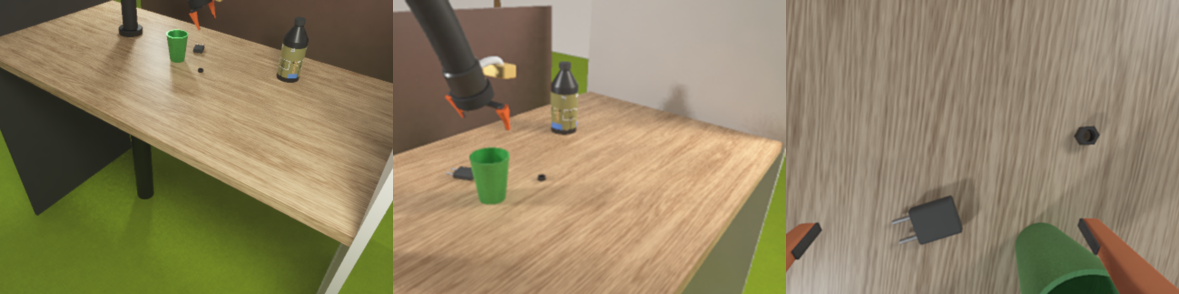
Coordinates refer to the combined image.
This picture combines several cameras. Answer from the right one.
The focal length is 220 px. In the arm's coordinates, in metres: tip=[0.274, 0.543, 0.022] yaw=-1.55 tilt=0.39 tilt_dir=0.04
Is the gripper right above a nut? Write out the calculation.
Nut: at (1092, 137)
Where the gripper would land: (962, 175)
Offset right in the picture ≈ 0.113 m
Offset up in the picture ≈ 0.033 m
Picture right, in the arm's axes = (cos(yaw), sin(yaw)) = (cos(-1.55), sin(-1.55)) = (0.021, -1.000)
Picture up, in the arm's axes = (-sin(yaw), cos(yaw)) = (1.000, 0.021)
Move = offset right · picture right + offset up · picture up = 0.113 · (0.021, -1.000) + 0.033 · (1.000, 0.021) = (0.035, -0.112) m
Goal = tip + move = (0.274, 0.543) + (0.035, -0.112) = (0.309, 0.431) m
Distance to move = √(0.035² + (-0.112)²) = 0.117 m
Lined up (within 0.02 m)? 0.117 ≥ 0.02, so no
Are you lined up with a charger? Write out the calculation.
Charger: at (932, 221)
Where the gripper would land: (962, 175)
Offset right in the picture ≈ -0.026 m
Offset up in the picture ≈ -0.036 m
Picture right, in the arm's axes = (cos(yaw), sin(yaw)) = (cos(-1.55), sin(-1.55)) = (0.021, -1.000)
Picture up, in the arm's axes = (-sin(yaw), cos(yaw)) = (1.000, 0.021)
Move = offset right · picture right + offset up · picture up = -0.026 · (0.021, -1.000) + (-0.036) · (1.000, 0.021) = (-0.037, 0.025) m
Goal = tip + move = (0.274, 0.543) + (-0.037, 0.025) = (0.237, 0.568) m
Distance to move = √((-0.037)² + 0.025²) = 0.045 m
Lined up (within 0.02 m)? 0.045 ≥ 0.02, so no
